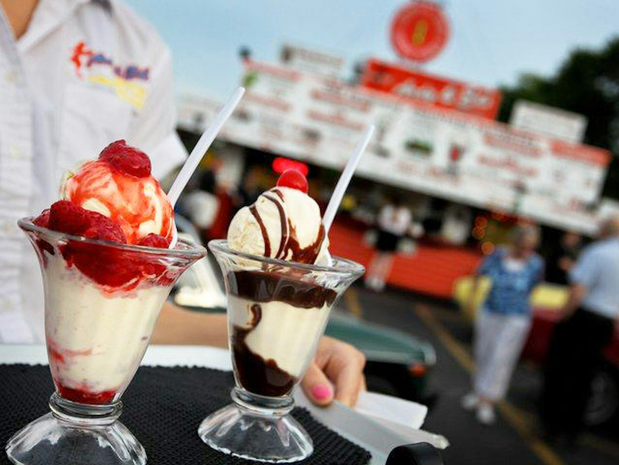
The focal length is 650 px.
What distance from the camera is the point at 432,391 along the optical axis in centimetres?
460

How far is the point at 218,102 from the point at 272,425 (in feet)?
48.1

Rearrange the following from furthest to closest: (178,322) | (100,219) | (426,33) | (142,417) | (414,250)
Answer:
(426,33) > (414,250) > (178,322) > (142,417) > (100,219)

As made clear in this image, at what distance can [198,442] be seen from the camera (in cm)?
98

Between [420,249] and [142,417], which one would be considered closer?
[142,417]

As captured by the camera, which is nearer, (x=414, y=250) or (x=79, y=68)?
(x=79, y=68)

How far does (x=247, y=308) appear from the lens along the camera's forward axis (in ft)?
3.54

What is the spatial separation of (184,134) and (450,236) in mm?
7102

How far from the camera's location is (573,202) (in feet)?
45.6

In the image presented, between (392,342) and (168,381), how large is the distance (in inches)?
118

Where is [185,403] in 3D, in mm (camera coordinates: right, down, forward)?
(-211, 290, 1109)

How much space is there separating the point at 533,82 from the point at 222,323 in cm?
3908

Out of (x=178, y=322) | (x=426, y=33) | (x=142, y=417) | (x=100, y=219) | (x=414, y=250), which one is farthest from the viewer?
(x=426, y=33)

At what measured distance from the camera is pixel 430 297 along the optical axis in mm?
12790

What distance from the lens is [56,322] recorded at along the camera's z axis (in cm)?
89

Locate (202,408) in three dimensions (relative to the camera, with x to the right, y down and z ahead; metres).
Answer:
(-0.18, 0.30, 1.11)

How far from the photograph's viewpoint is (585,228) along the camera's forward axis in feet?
45.8

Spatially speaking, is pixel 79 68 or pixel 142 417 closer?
pixel 142 417

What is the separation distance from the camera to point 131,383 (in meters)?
1.13

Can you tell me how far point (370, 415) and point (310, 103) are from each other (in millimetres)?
13004

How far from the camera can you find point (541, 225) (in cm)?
1876

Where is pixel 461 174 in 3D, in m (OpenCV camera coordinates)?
(3.19, -1.22, 13.66)

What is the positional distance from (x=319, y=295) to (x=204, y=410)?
28 centimetres
